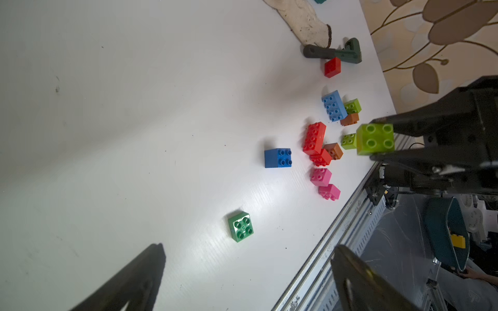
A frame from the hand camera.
If a hook dragged the green brick at pixel (348, 144) horizontally until it reached the nearer side edge of the picture, would it move left or right? Answer: right
In the camera view, does sliding the lime-on-green brick at pixel (374, 135) away from the blue brick at pixel (277, 157) mean moving it right or left? Answer: right
If a lamp at the camera lit two equally pale objects, which would get less light, the green brick at pixel (348, 144) or the lime-on-green brick at pixel (374, 135)? Answer: the green brick
Suppose one were moved onto the camera's line of sight to the other, both keeping their distances. Which of the pink brick at pixel (320, 177) or the lime-on-green brick at pixel (374, 135) would be blocked? Answer: the pink brick
If this camera image were flipped horizontally once, which side of the lime-on-green brick at pixel (374, 135) would the blue brick at pixel (277, 157) be on: left or right? Answer: right
To come at the pink brick at pixel (320, 177) from its side facing the gripper, should you approach it from its left or right, in the camera's view? Answer: left
